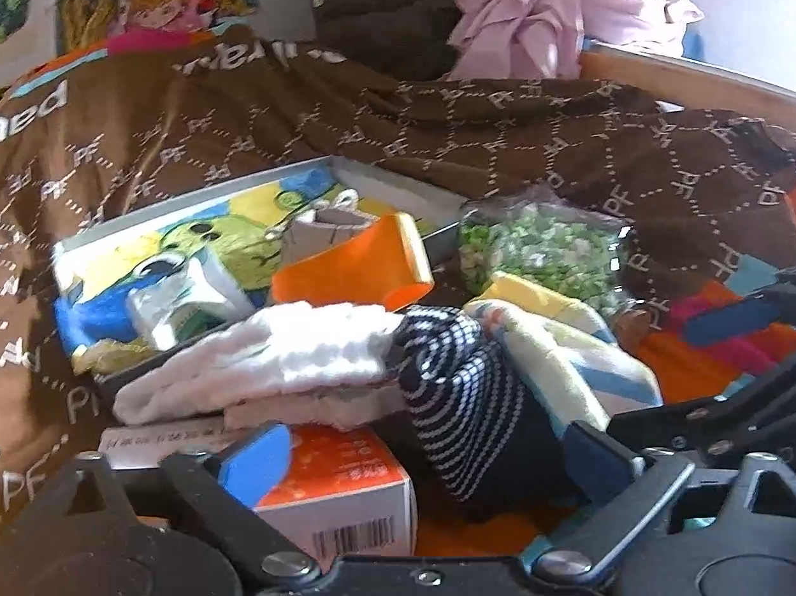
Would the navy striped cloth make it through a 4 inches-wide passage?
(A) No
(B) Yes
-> B
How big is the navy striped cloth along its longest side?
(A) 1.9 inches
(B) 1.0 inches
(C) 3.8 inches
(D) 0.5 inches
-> C
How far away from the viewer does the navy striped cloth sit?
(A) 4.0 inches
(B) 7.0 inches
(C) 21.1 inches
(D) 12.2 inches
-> B
